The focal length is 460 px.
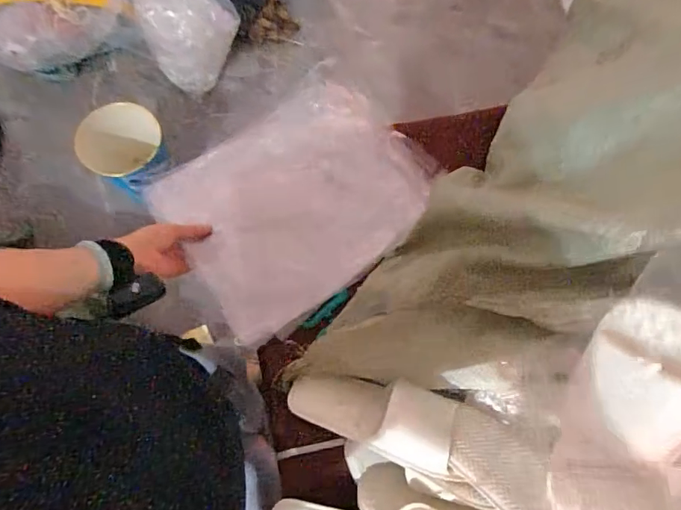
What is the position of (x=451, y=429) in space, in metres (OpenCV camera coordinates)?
(0.141, 0.222, 0.573)

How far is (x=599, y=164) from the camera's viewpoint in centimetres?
52.7

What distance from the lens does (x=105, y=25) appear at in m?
1.55

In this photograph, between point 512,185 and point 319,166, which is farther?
point 319,166

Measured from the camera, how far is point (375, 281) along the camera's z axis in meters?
0.68

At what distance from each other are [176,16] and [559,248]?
56.43 inches

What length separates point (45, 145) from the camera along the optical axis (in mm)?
1806

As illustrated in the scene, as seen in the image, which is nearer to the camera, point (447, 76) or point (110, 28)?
point (110, 28)

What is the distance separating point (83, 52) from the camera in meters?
1.63

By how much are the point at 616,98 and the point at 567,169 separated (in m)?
0.10

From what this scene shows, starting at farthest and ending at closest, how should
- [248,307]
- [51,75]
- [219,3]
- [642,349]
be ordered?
[51,75]
[219,3]
[248,307]
[642,349]

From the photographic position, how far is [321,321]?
26.47 inches

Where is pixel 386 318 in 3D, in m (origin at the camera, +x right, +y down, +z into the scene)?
(0.063, 0.087, 0.623)

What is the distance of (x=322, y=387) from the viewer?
62.9 centimetres

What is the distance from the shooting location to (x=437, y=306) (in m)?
0.59

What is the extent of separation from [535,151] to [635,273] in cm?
20.8

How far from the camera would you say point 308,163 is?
754mm

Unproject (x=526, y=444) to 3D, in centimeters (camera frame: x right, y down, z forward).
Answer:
(22.6, 23.0, 54.4)

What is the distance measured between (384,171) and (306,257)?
184mm

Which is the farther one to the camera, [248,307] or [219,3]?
[219,3]

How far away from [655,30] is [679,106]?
0.12m

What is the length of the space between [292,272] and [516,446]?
38.9 centimetres

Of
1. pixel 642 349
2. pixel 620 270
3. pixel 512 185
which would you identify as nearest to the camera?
pixel 642 349
